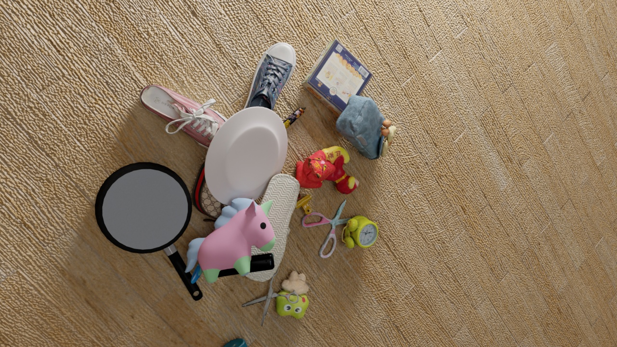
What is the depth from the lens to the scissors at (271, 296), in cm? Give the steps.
Opposite edges: (261, 326), (296, 293)
Real span across the view ≈ 12.0 cm
Span in pixels = √((296 − 261)² + (326 − 293)²) = 48 px
Focal length ≈ 440 px
Distance = focal length × real span / span in pixels = 440 × 12.0 / 48 = 110.0 cm
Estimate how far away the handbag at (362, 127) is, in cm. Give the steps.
Opposite edges: (344, 110), (387, 152)
Real span across the view ≈ 15.6 cm
Span in pixels = √((387 − 344)² + (152 − 110)²) = 60 px
Distance = focal length × real span / span in pixels = 440 × 15.6 / 60 = 114.4 cm
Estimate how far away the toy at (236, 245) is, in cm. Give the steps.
Opposite edges: (272, 200), (193, 282)
Real span across the view ≈ 25.8 cm
Span in pixels = √((272 − 193)² + (282 − 200)²) = 114 px
Distance = focal length × real span / span in pixels = 440 × 25.8 / 114 = 99.6 cm
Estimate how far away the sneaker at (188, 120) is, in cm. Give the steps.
Opposite edges: (140, 91), (224, 122)
Real span across the view ≈ 19.9 cm
Span in pixels = √((224 − 140)² + (122 − 91)²) = 90 px
Distance = focal length × real span / span in pixels = 440 × 19.9 / 90 = 97.3 cm
